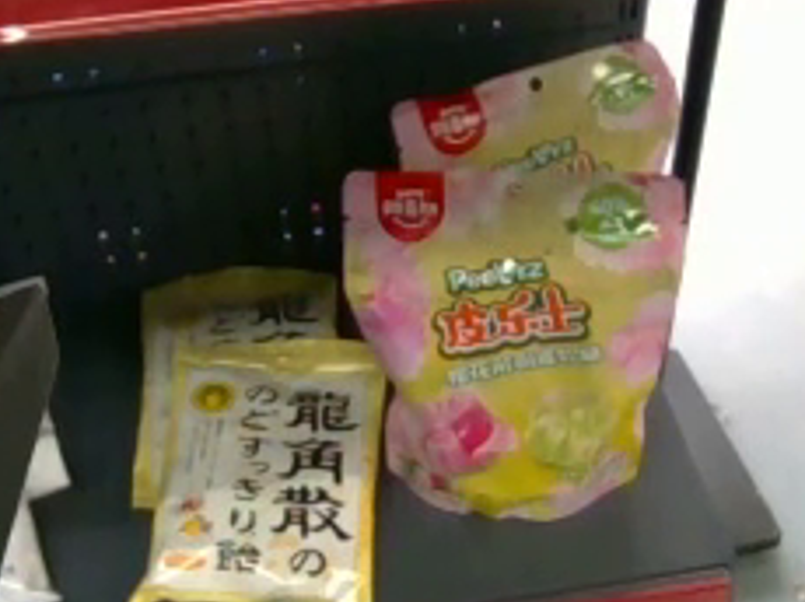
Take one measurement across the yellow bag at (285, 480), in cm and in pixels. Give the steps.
True size ≈ 12.0 cm
Endpoints: (169, 474), (375, 485)
Apparent size = √((375 − 169)² + (485 − 474)²) = 206 px
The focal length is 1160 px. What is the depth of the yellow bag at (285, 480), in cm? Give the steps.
Depth = focal length × true size / apparent size = 1160 × 12.0 / 206 = 67.6 cm
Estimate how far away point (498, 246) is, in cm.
58.3
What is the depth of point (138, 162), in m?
0.756
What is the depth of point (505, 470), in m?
0.648
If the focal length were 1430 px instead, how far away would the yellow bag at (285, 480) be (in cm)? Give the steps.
Depth = focal length × true size / apparent size = 1430 × 12.0 / 206 = 83.3 cm
